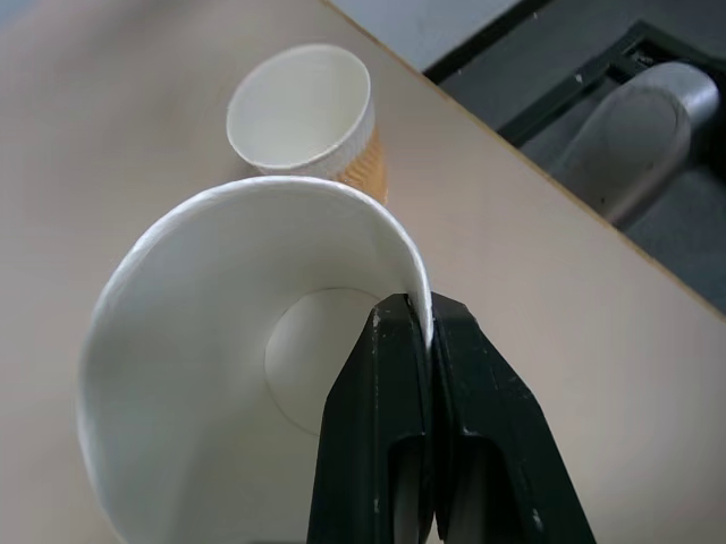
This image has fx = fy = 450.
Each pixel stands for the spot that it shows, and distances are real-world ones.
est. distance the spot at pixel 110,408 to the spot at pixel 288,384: 6.7 centimeters
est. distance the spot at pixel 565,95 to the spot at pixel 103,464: 105.4 centimeters
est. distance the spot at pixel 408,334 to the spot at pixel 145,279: 5.3 centimeters
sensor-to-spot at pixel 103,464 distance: 8.2 centimeters
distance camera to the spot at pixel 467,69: 107.3 centimeters
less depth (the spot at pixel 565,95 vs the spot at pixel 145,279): the spot at pixel 145,279
